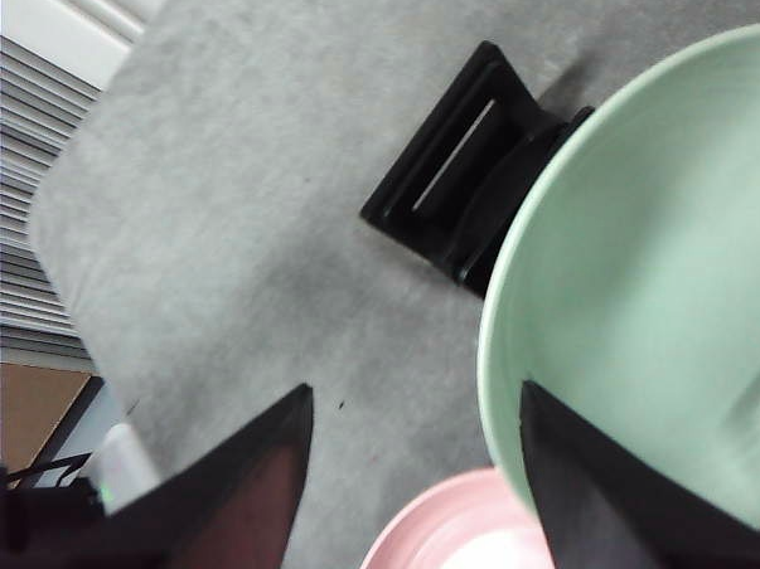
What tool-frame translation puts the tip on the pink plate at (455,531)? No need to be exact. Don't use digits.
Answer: Right: two centimetres, down: seventeen centimetres and forward: thirteen centimetres.
